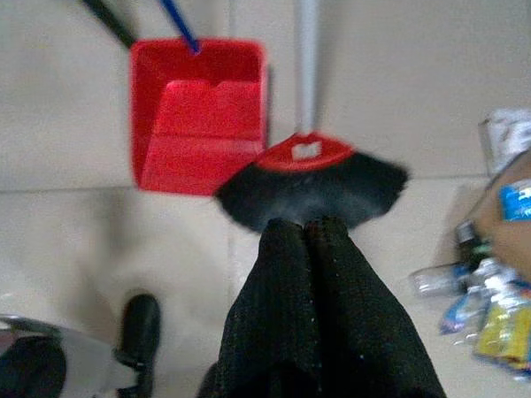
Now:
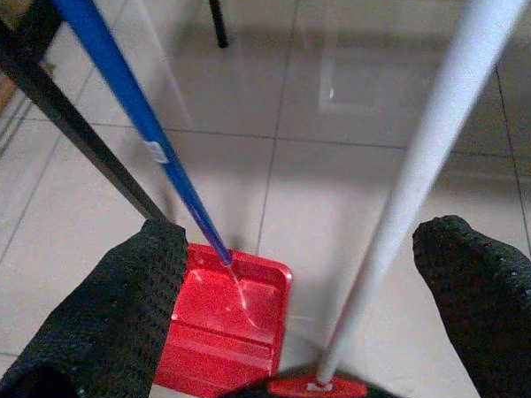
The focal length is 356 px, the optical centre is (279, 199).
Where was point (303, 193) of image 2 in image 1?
out of view
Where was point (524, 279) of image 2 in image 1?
on the gripper
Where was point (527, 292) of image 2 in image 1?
on the gripper
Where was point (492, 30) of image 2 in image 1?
out of view
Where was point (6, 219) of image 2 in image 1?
out of view
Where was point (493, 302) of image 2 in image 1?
on the gripper
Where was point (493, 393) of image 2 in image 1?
on the gripper
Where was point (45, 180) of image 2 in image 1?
out of view
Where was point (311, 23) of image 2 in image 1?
out of view
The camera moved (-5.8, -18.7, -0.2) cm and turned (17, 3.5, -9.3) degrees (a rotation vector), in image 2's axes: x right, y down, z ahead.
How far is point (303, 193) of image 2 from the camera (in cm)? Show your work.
Match in image 1: out of view, so can't triangulate
Depth by eye ≈ 76.0 cm
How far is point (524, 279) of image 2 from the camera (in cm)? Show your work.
Match in image 1: it moves with the camera, so can't triangulate
Depth by eye ≈ 6.6 cm
